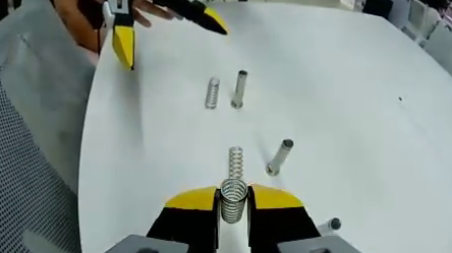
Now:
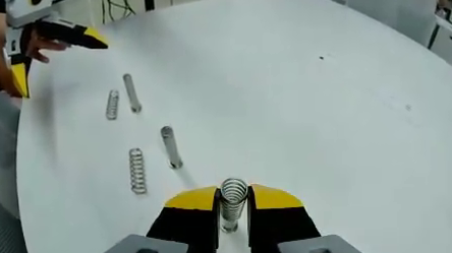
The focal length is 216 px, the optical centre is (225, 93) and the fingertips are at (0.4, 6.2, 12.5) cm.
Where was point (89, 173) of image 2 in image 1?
[178, 160]
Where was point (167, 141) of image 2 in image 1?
[282, 152]
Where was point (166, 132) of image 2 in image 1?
[287, 145]
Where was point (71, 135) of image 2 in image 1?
[159, 114]
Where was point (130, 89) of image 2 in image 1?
[241, 86]
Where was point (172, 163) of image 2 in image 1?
[269, 168]
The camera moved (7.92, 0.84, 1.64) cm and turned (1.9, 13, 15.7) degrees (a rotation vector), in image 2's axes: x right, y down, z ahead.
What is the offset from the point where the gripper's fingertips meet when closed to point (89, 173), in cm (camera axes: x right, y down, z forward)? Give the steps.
In image 1: (178, 160)
Lens distortion: too large to triangulate
Estimated depth ≈ 20.4 cm
Right of the camera ≈ -16.1 cm
Down from the camera ≈ 9.4 cm
Offset = (right, down, depth) - fingertips = (-16.1, 9.4, 20.4) - (0.4, 6.2, 12.5) = (-16.5, 3.2, 7.9) cm
Between the fingers? no
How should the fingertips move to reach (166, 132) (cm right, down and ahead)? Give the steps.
In image 1: (287, 145)
Lens distortion: small
With the camera's turn undone = (287, 145) rotated by (-1.9, -13, -15.7) degrees = (249, 139)
Disparity in x = 249 - 166 = 83 px
Pixels from centre = 249 - 225 = 24 px
Depth = (focal length × move right - pixels from centre × move ahead) / disparity = (216 × 7.92 - 24 × 1.64) / 83 = (1710.72 - 39.36) / 83 = 1671.36 / 83 = 20.1 cm
Right of the camera ≈ -5.7 cm
Down from the camera ≈ 3.8 cm
Offset = (right, down, depth) - fingertips = (-5.7, 3.8, 20.1) - (0.4, 6.2, 12.5) = (-6.1, -2.4, 7.6) cm
Between the fingers? no
